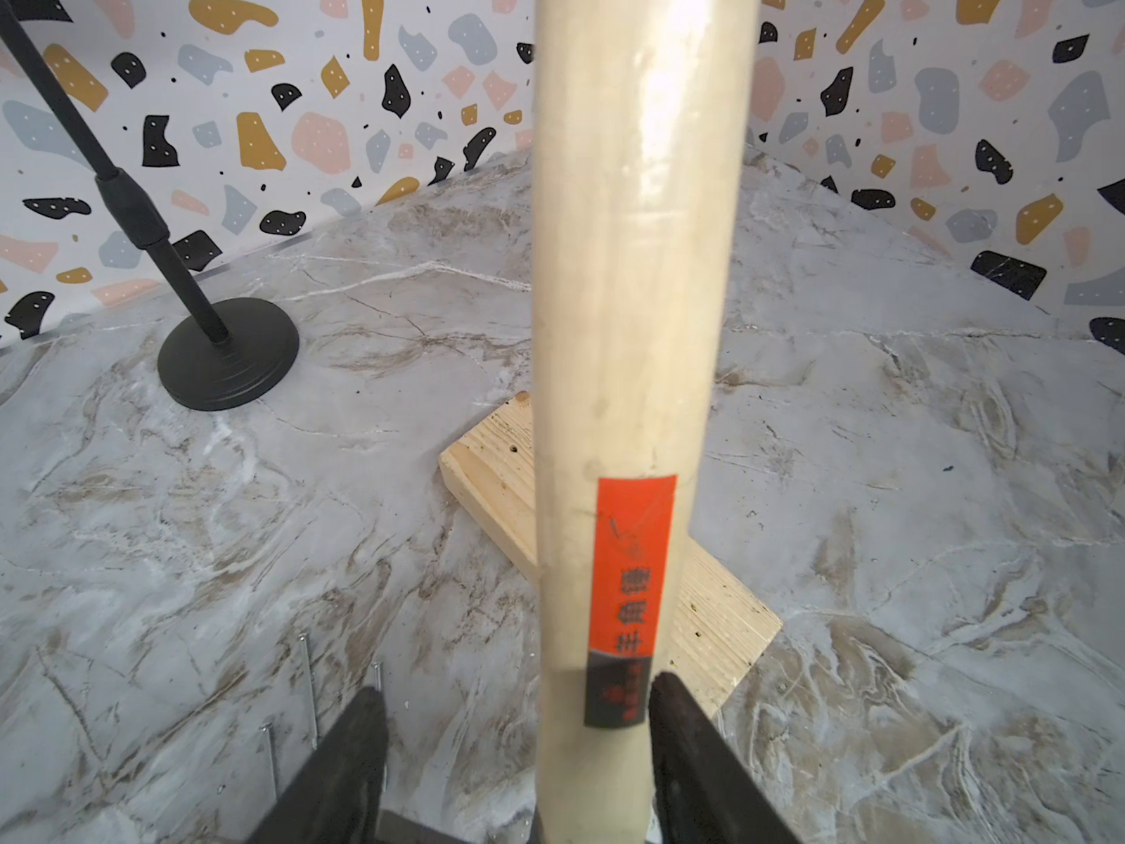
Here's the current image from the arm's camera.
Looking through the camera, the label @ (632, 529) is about 8.7 cm away.
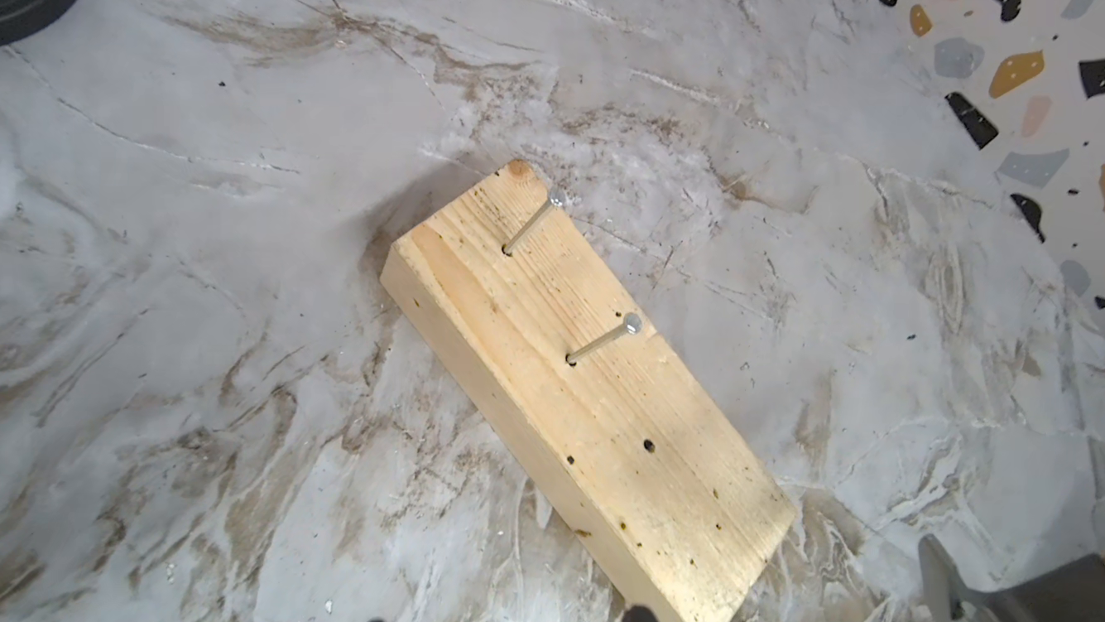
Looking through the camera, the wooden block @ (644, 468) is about 23.3 cm away.
